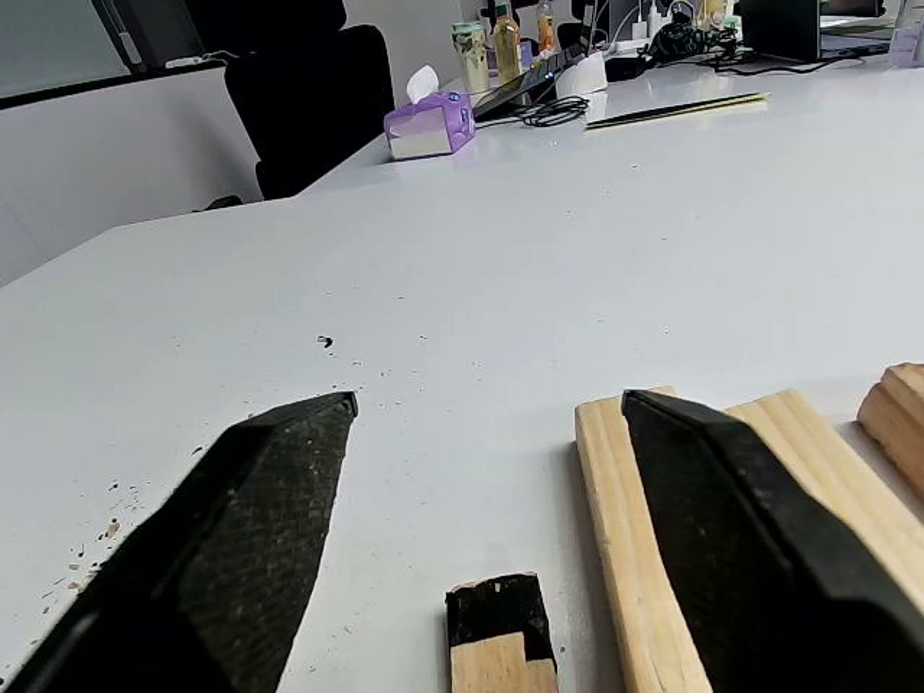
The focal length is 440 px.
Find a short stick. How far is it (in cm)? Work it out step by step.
Position in the image: (494, 644)
Edges: (448, 640), (547, 632)
Apparent size = √((547 - 448)² + (640 - 632)²) = 99 px
Physical size ≈ 2.5 cm
Depth = focal length · physical size / apparent size = 440 · 2.5 / 99 = 11.1 cm
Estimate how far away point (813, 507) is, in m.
0.06
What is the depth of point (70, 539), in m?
0.17
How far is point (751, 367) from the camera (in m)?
0.19
